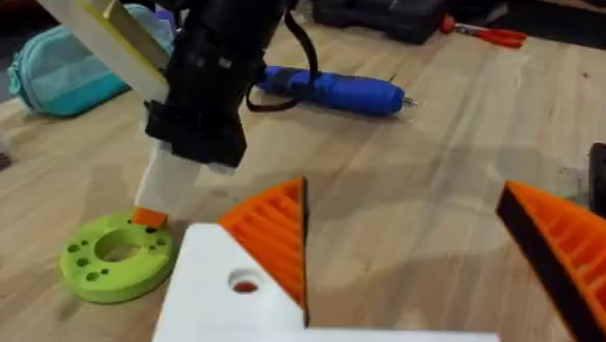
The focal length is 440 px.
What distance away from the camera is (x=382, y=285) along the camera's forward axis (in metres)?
0.36

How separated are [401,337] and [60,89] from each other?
1.818ft

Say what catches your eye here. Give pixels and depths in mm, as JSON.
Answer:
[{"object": "teal pouch", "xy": [65, 69], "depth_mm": 547}]

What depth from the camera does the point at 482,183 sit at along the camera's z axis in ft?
1.55

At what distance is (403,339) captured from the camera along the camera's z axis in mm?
115

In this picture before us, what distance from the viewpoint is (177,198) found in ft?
1.02

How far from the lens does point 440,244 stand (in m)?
0.40

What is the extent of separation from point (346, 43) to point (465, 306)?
22.35 inches

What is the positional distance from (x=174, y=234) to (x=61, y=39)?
32.1 cm

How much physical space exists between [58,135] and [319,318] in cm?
39.4

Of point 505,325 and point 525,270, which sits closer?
point 505,325

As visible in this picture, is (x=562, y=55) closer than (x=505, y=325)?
No

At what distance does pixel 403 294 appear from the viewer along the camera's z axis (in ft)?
1.15

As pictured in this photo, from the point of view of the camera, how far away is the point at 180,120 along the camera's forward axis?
0.905ft

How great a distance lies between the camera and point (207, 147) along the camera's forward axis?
28.3 centimetres

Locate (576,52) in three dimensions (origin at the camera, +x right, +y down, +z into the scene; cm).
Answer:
(49.7, -21.5, 79.9)

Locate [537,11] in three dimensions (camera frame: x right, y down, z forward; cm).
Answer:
(57.8, -39.3, 108.5)

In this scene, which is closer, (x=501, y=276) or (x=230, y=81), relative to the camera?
(x=230, y=81)
